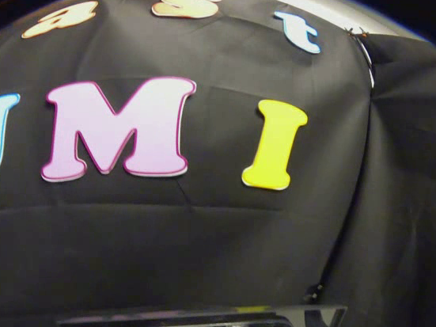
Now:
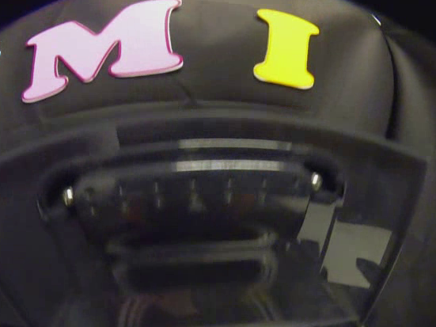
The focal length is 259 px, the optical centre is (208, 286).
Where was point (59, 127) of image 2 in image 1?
[75, 214]
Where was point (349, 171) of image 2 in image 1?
[296, 321]
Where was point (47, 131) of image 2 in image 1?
[64, 216]
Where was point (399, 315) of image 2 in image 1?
out of view
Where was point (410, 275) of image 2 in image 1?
out of view
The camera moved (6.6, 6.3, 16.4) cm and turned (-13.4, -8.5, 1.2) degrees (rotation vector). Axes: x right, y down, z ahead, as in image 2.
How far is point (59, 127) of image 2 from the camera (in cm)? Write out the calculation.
Match in image 1: (75, 214)
Lens distortion: too large to triangulate
Depth by eye ≈ 38.1 cm
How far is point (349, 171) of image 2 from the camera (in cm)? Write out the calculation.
Match in image 1: (296, 321)
Lens distortion: too large to triangulate
Depth by eye ≈ 13.8 cm
